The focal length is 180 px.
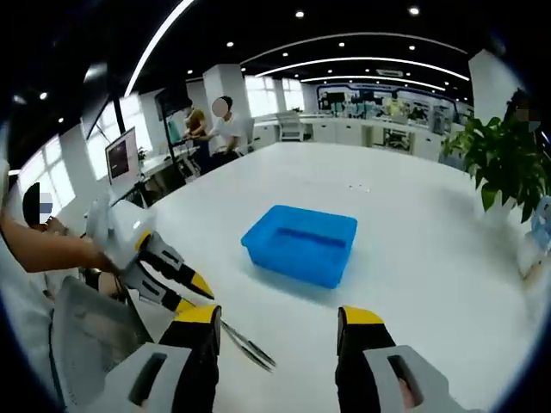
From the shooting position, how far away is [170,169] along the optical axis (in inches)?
90.57

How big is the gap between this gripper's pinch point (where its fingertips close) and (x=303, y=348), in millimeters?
118

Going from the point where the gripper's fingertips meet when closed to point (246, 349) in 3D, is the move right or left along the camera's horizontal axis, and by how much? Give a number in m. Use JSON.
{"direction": "left", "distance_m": 0.044}

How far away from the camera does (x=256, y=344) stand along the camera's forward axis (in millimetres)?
195

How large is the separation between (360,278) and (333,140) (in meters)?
2.634

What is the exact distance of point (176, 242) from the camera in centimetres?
40.2

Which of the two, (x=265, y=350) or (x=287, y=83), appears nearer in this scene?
(x=265, y=350)

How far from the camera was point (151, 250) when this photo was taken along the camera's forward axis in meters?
0.200

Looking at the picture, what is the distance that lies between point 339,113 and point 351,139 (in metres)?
3.019

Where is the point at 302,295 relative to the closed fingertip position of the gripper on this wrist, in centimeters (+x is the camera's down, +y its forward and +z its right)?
(5.2, 12.5, 3.3)

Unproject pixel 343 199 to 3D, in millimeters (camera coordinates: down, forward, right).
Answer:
(-52, 458, 173)

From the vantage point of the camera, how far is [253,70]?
4064mm

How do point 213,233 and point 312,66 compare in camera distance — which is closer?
point 213,233

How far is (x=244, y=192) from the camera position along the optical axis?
0.578 m

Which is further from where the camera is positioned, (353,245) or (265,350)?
(353,245)

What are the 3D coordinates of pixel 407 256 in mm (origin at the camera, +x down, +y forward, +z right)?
(69, 266, 238)

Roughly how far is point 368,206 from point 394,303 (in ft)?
0.884

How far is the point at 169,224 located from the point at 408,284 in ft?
1.973

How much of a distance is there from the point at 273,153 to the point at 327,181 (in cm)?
49.2

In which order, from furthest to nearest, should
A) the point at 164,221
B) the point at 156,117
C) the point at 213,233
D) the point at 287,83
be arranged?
the point at 287,83
the point at 156,117
the point at 164,221
the point at 213,233

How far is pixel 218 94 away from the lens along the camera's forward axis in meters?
3.146

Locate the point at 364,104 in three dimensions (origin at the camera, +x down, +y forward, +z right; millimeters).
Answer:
(-3217, 3943, 2439)

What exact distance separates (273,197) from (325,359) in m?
0.423

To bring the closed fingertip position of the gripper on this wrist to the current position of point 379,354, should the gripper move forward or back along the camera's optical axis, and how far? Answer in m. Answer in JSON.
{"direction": "back", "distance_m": 0.078}

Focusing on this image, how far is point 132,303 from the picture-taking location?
0.253m

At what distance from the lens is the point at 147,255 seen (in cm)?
20.2

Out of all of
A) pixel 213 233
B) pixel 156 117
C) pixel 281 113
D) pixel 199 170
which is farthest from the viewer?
pixel 156 117
